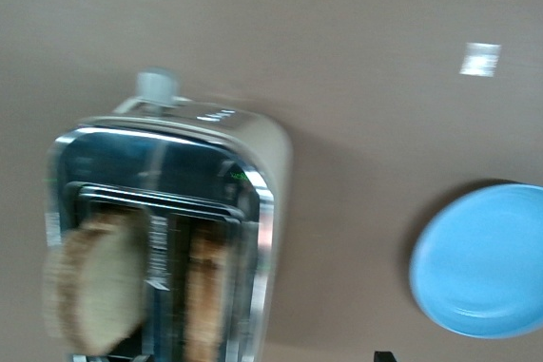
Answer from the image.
Prompt: Which of these two is farther away from the gripper's fingertips: the blue plate at (501, 264) or the toaster?
Response: the blue plate

Prompt: Quick question: if the gripper goes left, does it move away from the bread slice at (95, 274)?
Response: no

Prompt: In the photo, compared with the toaster, is the bread slice down or up?
Response: down

